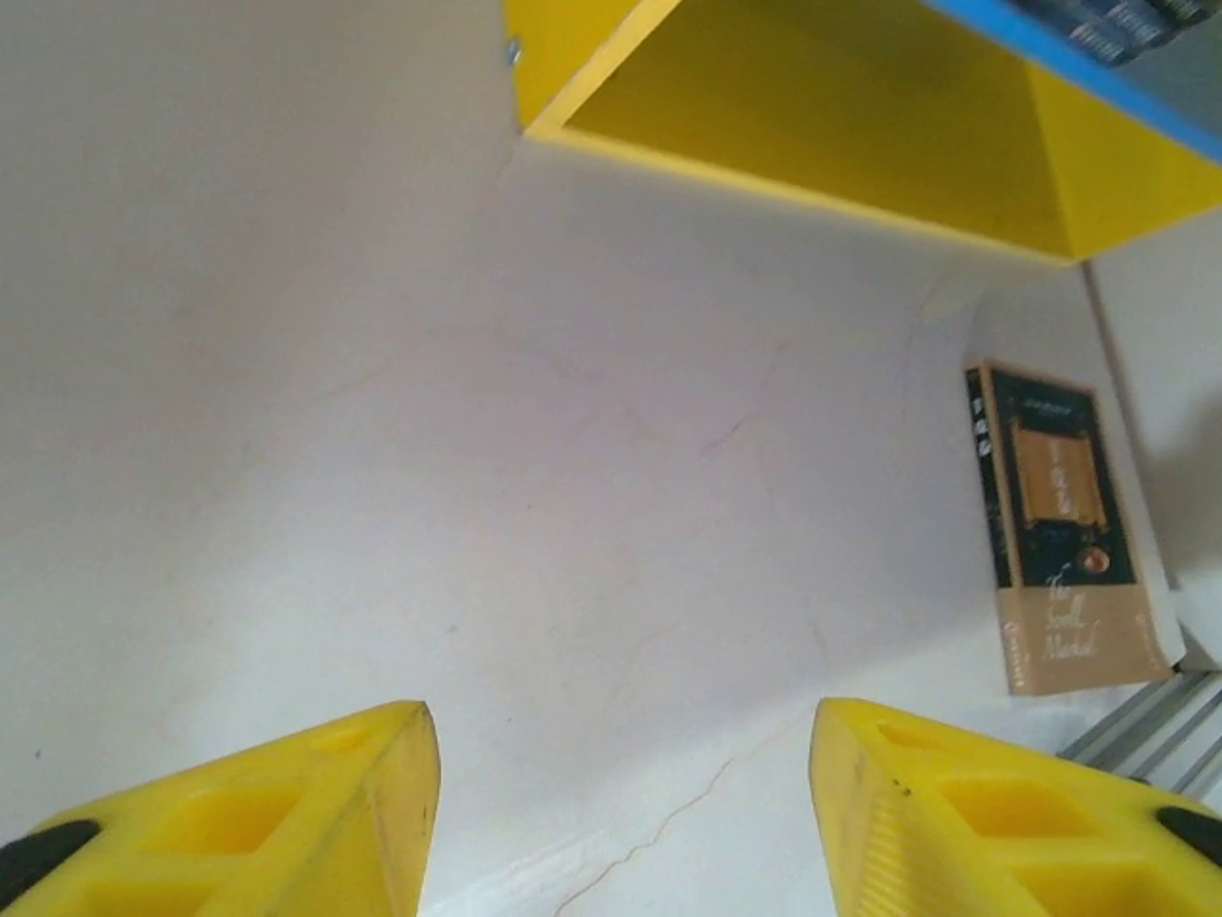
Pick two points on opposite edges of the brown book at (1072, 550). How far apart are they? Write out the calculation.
Real span ~ 20.4 cm
Endpoints: (1048, 379), (1091, 685)
Span in the image = sqrt((1091 - 1048)**2 + (685 - 379)**2) = 309 px
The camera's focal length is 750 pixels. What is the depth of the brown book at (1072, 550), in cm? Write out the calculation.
Distance from the camera = focal length * real span / span in the image = 750 * 20.4 / 309 = 49.5 cm
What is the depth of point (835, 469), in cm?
39.0
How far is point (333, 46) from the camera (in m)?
0.272
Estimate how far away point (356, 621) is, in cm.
23.8
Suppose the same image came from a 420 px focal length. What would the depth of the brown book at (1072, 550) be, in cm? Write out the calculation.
Distance from the camera = focal length * real span / span in the image = 420 * 20.4 / 309 = 27.7 cm
